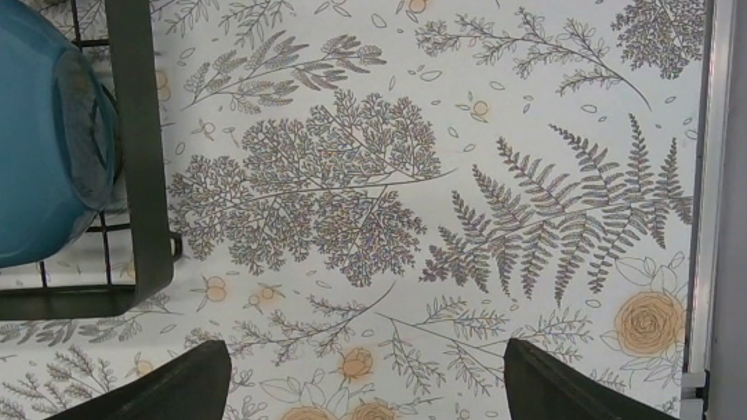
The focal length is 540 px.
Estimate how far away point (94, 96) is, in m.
0.255
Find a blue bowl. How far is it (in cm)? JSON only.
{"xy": [21, 116], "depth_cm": 19.8}
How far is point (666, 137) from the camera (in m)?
0.294
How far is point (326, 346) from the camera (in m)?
0.323
